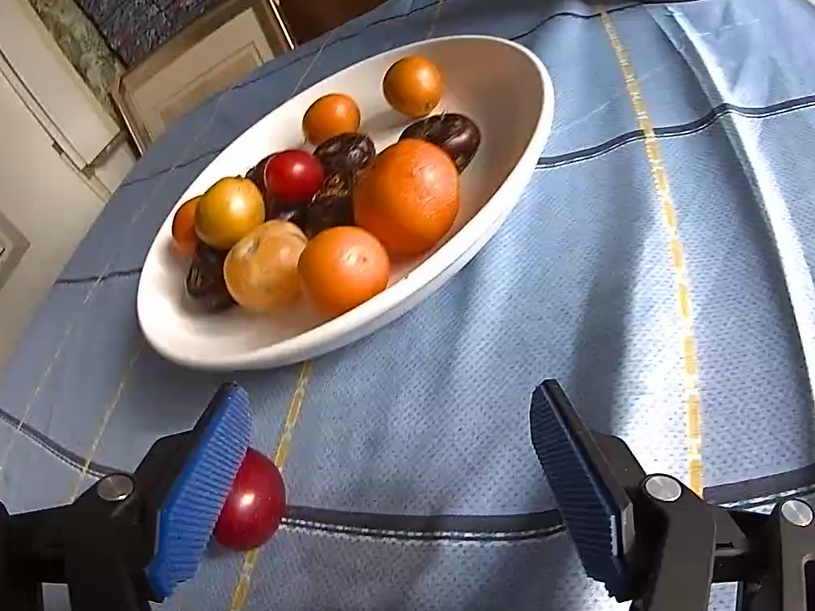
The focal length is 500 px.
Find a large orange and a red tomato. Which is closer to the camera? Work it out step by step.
Large orange: pixel (409, 193), depth: about 18.9 cm
Red tomato: pixel (292, 174), depth: about 24.6 cm
Compare the depths: 18.9 < 24.6
Closer: large orange
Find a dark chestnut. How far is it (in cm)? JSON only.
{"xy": [454, 134], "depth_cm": 22.7}
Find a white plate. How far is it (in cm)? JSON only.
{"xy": [494, 79], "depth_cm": 26.6}
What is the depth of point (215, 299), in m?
0.245
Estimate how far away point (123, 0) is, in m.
1.236
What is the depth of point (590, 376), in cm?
14.8
